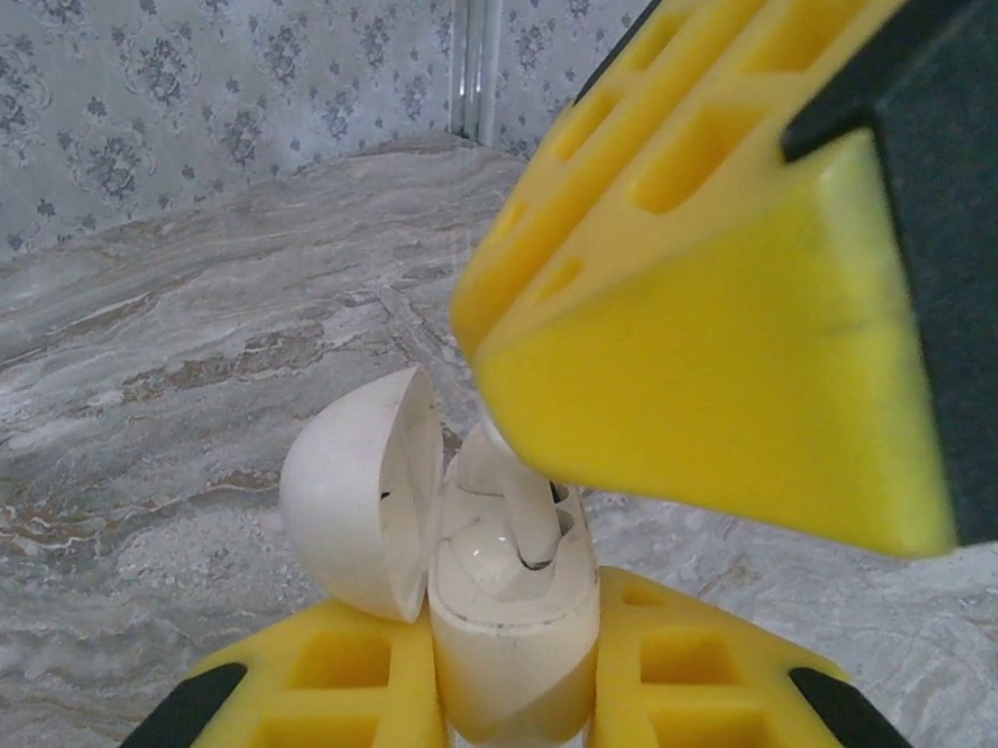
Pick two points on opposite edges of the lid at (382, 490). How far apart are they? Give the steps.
True size ~ 2.0 cm
Edge pixels: (281, 476), (437, 498)
Size in the image = sqrt((437 - 281)**2 + (498 - 476)**2) = 158 px
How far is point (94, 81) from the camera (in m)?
0.45
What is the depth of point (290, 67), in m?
0.58
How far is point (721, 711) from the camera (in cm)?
6.1
